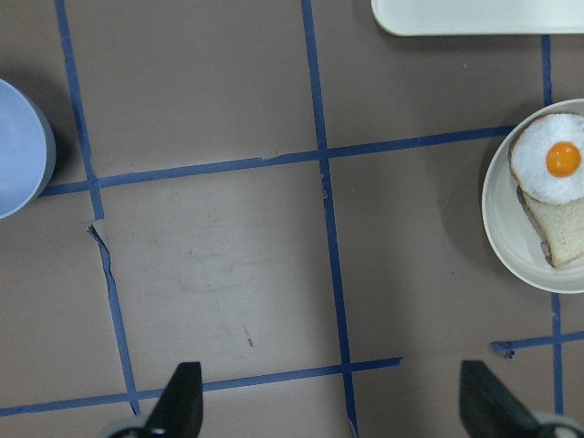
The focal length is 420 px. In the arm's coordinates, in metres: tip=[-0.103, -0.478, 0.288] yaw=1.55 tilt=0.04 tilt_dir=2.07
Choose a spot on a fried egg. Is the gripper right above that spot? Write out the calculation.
Fried egg: at (548, 151)
Spot straight below the gripper: (298, 249)
Error right in the picture ~ 0.250 m
Error up in the picture ~ 0.098 m
Picture right, in the arm's axes = (cos(yaw), sin(yaw)) = (cos(1.55), sin(1.55)) = (0.021, 1.000)
Picture up, in the arm's axes = (-sin(yaw), cos(yaw)) = (-1.000, 0.021)
Move = error right * picture right + error up * picture up = 0.250 * (0.021, 1.000) + 0.098 * (-1.000, 0.021) = (-0.093, 0.252) m
Target = tip + move = (-0.103, -0.478) + (-0.093, 0.252) = (-0.196, -0.226) m
Length of the move = sqrt((-0.093)**2 + 0.252**2) = 0.269 m
Lined up (within 0.02 m)? 0.269 >= 0.02, so no
